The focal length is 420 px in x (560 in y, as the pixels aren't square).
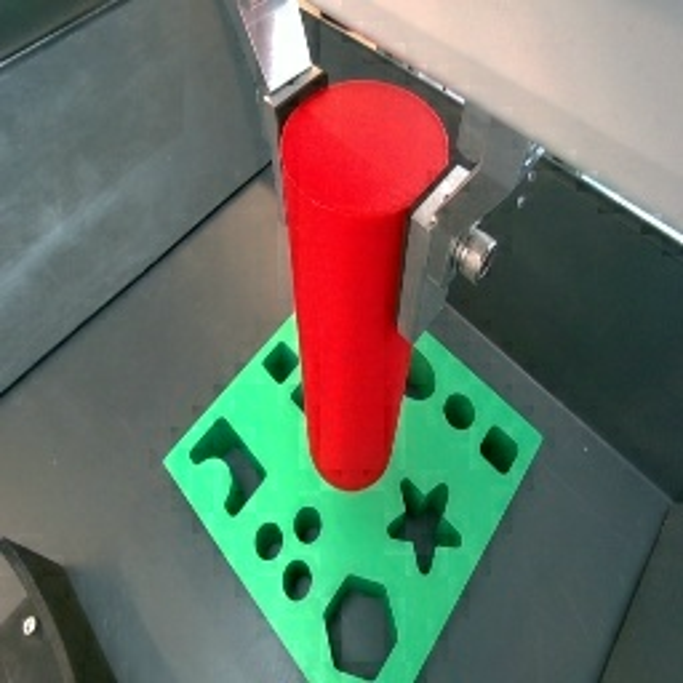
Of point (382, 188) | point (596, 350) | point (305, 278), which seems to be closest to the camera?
point (382, 188)

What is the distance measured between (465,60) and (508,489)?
1.021 ft

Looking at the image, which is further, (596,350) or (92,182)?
(92,182)

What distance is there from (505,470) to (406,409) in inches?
3.81

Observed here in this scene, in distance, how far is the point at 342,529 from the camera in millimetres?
325

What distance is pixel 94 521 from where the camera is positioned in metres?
0.385

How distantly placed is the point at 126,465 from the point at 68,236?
20.9 cm

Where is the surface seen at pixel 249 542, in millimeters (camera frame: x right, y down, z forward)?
(-66, 118, 322)

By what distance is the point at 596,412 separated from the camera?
392mm

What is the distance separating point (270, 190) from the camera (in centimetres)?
56.1

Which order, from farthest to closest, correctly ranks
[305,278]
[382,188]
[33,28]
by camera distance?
[33,28]
[305,278]
[382,188]

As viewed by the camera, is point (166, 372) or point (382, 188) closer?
point (382, 188)

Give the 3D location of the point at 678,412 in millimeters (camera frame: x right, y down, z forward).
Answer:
(281, 43, 335)

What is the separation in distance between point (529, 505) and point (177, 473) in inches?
12.28

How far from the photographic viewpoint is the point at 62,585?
34.5cm

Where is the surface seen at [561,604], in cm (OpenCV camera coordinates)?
(18.9, 16.4, 34.2)

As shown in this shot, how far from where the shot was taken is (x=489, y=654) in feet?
1.079

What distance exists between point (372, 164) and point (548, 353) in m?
0.347

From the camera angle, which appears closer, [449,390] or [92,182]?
[449,390]

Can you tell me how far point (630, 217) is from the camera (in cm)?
29.8

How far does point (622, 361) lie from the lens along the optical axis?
35.2 cm

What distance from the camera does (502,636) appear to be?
33.4 cm

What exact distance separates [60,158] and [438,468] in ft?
1.494
